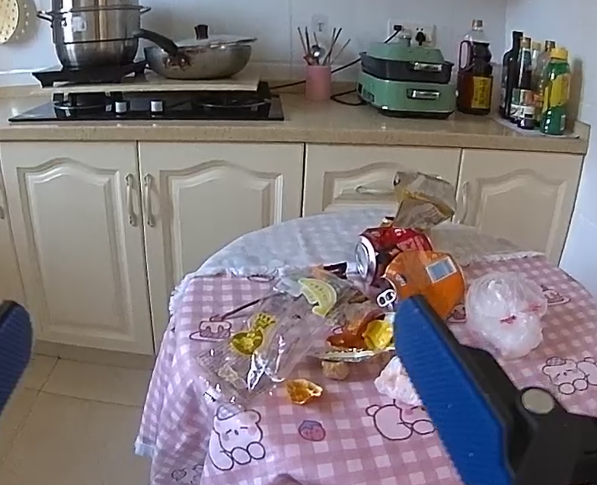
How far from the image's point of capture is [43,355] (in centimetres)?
139.0

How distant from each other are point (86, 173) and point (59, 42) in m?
0.455

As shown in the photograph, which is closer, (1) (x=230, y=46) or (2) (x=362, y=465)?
(2) (x=362, y=465)

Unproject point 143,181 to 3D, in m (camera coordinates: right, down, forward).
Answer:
(-0.386, -0.149, 1.121)

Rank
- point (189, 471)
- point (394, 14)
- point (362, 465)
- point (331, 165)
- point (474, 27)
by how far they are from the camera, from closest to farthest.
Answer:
point (362, 465) < point (189, 471) < point (331, 165) < point (474, 27) < point (394, 14)

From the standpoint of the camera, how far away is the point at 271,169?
1127 mm

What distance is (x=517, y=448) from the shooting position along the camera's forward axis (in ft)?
0.255

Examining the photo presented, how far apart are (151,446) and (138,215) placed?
0.662m

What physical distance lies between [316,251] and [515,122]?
917 millimetres

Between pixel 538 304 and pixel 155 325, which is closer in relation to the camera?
pixel 538 304

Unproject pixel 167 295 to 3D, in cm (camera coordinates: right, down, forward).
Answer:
(-35.9, 15.4, 127.4)

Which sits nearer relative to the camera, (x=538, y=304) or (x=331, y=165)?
(x=538, y=304)

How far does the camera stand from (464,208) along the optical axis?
1.207m

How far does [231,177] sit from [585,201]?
101.1 centimetres

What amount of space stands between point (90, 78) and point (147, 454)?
103.2cm

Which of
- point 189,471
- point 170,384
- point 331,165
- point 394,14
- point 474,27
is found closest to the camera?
point 170,384

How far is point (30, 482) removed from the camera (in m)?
0.946

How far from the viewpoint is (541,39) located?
1310 millimetres

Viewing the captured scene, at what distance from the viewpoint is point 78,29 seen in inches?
44.78

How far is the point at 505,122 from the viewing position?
1283 mm

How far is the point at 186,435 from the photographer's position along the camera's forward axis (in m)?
0.503

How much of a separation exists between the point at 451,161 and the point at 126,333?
104.3cm

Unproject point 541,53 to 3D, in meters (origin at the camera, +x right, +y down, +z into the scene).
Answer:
(0.745, -0.512, 1.174)
